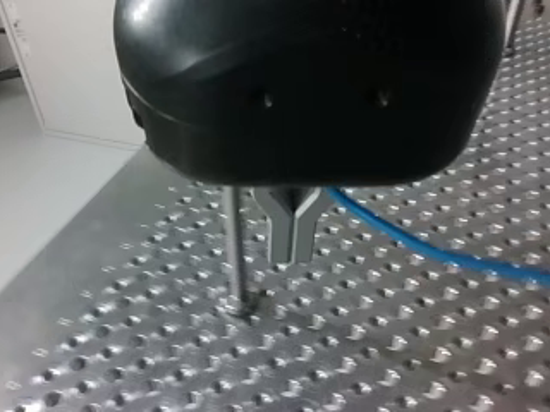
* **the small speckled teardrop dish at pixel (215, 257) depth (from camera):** Not visible.
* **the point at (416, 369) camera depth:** 24.7 cm.
